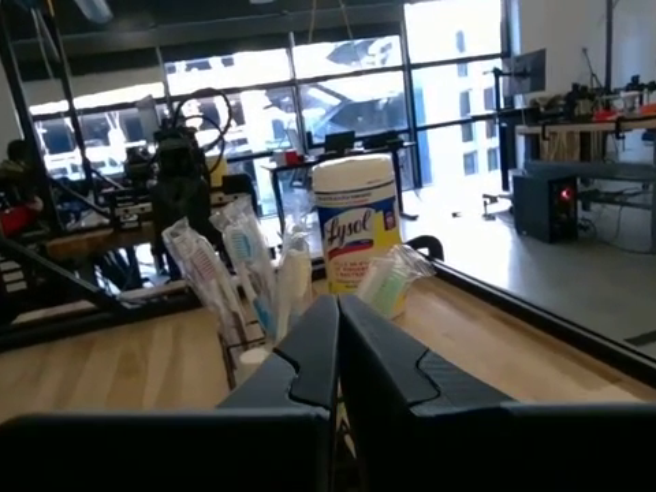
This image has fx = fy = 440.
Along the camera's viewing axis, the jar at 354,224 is 1.8 ft out.
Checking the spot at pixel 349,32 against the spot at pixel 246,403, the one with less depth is the spot at pixel 246,403.
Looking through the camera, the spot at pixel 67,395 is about 1.7 ft away.
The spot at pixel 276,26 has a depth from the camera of 13.5 ft.
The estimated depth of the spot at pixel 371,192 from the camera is 1.8 ft.
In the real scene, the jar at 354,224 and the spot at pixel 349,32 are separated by 14.2 ft, point to point.
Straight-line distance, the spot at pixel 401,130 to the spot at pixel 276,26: 5.2 ft.
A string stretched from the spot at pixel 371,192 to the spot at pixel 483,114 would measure 15.4 ft.
